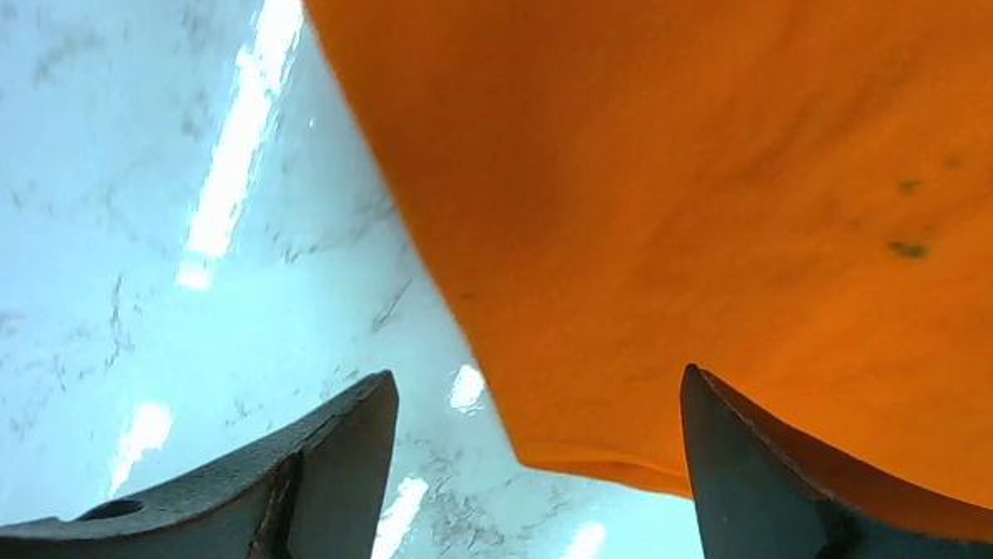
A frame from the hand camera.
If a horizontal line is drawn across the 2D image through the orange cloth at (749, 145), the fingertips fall below it.
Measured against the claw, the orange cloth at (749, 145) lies right.
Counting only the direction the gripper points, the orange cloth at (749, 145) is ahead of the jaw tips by 0.073 m.
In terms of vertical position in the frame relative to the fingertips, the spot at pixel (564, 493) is further down.
